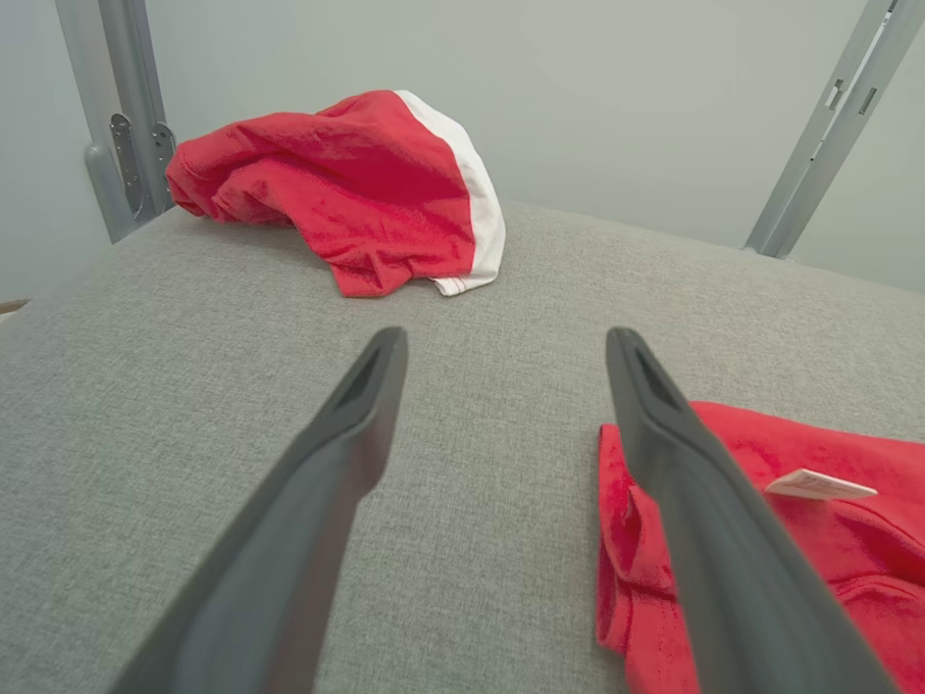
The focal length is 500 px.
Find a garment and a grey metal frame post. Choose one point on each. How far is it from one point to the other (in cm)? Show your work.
Garment: pixel (362, 172), depth ≈ 32.6 cm
Grey metal frame post: pixel (852, 96), depth ≈ 65.8 cm
Difference across the image ≈ 61.0 cm
Depth difference = 65.8 - 32.6 = 33.2 cm
Total distance = √(difference across the image² + depth difference²) = √(61.0² + 33.2²) = 69.4 cm
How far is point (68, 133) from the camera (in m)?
0.634
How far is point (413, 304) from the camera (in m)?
0.310
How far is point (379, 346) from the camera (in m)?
0.096
